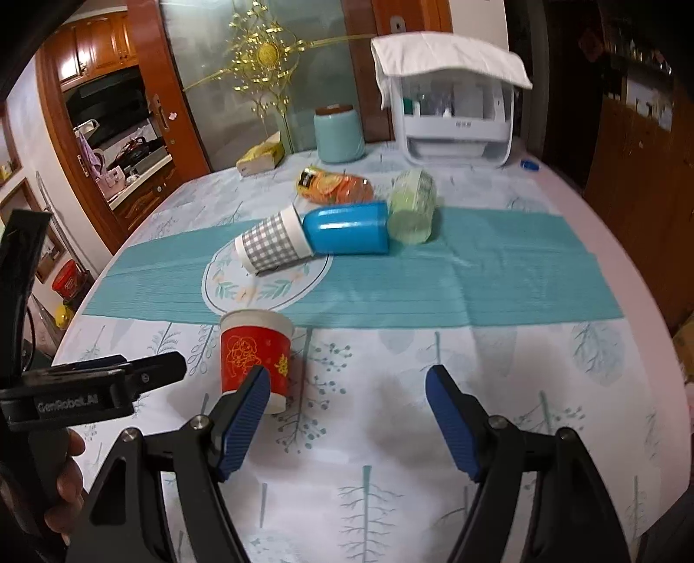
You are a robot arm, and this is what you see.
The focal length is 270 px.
How far would I have to move to get from point 175,342 to point 469,408 in a straight line? Measure in centimeters. Round it. Say it as you would aloud. -> Thirty-three centimetres
Point 351,336 is less than 60 centimetres from camera, true? -> Yes
Kindly provide the distance between point 401,458 and point 174,121. Measure in centimeters. Round it. Say it as you would aloud. -> One hundred two centimetres
Work out how far point 355,144 is from the camera's viewpoint. Measure in centimeters. Round it. Say it as you would aloud. -> Fifty-three centimetres
